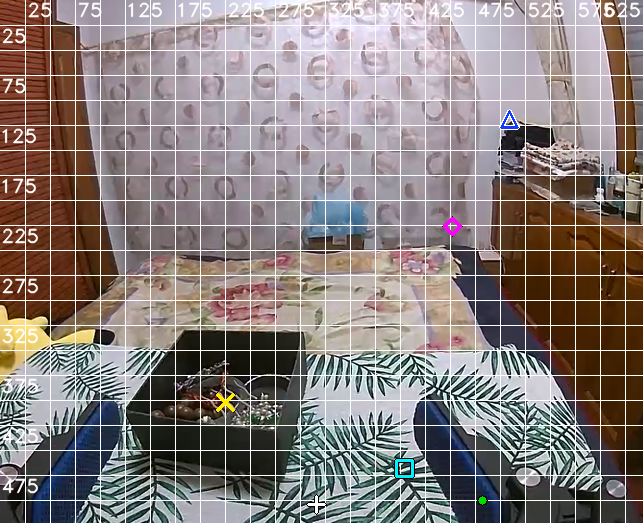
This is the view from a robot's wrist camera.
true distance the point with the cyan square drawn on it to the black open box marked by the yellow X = 16.8 cm
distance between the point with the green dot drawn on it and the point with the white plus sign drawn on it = 20.2 cm
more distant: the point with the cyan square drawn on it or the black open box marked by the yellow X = the black open box marked by the yellow X
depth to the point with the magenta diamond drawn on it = 211.8 cm
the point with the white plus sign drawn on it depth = 22.2 cm
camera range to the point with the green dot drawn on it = 6.5 cm
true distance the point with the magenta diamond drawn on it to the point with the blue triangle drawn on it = 78.4 cm
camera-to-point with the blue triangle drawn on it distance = 190.5 cm
